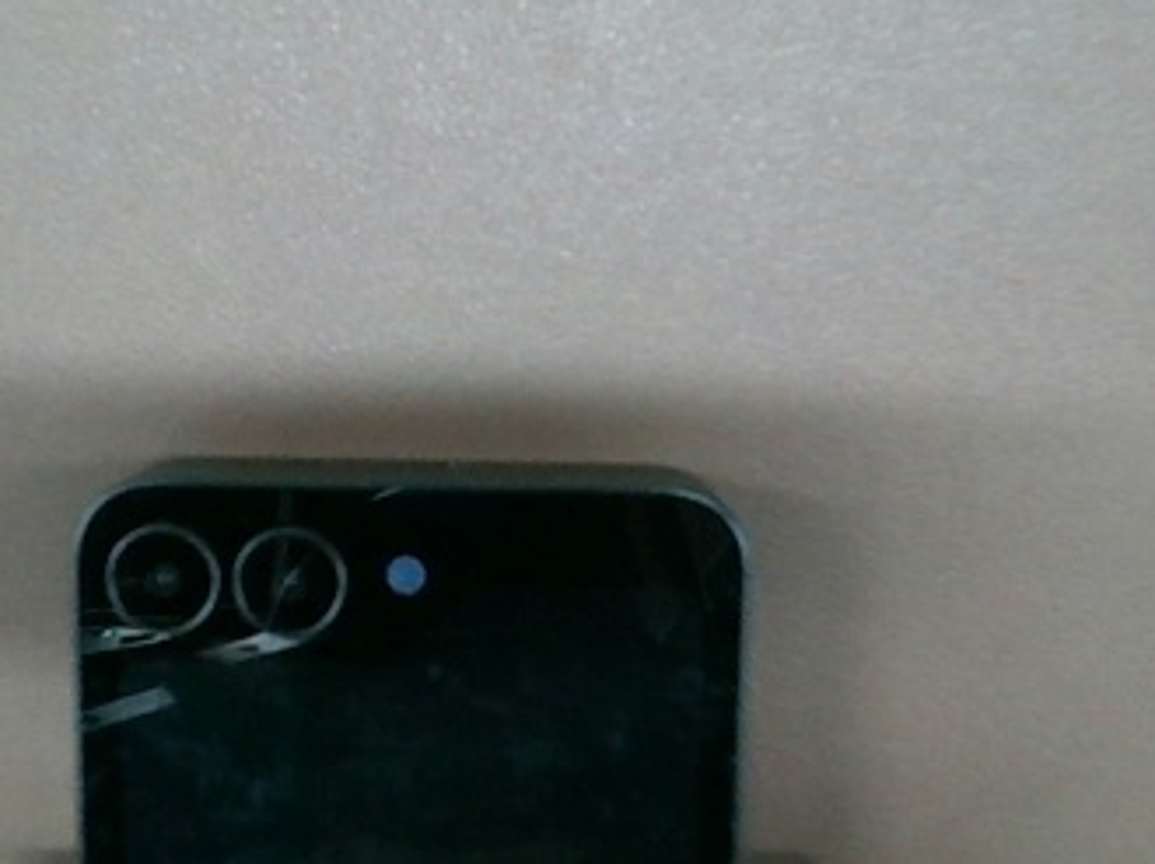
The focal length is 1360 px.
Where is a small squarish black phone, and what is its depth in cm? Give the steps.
Position in the image: (407, 715)
Endpoints: (83, 831), (734, 835)
Size in the image = √((734 - 83)² + (835 - 831)²) = 651 px
Physical size ≈ 6.7 cm
Depth = focal length × physical size / size in the image = 1360 × 6.7 / 651 = 14.0 cm
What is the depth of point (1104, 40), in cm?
14.7
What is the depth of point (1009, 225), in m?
0.150
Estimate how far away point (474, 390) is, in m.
0.152
